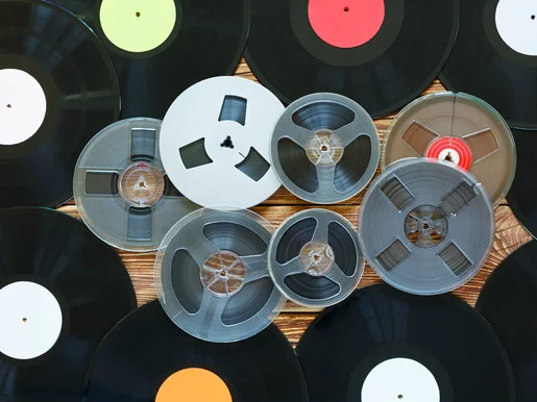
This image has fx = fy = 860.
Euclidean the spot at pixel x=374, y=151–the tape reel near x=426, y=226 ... 4.6 inches
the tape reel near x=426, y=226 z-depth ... 43.2 inches
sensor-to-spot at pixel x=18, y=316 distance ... 44.1 inches
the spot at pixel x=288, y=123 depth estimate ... 43.4 inches
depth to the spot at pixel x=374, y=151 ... 43.3 inches
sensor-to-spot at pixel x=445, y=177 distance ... 42.6 inches
